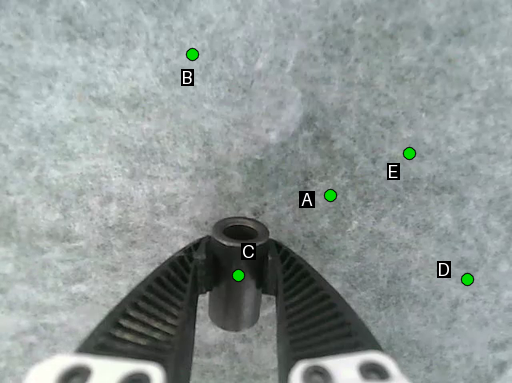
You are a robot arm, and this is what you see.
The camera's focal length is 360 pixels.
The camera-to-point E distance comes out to 13.1 centimetres.
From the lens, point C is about 11.3 centimetres away.
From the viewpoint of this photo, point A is 13.2 centimetres away.
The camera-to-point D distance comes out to 13.8 centimetres.
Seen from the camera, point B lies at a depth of 12.4 centimetres.
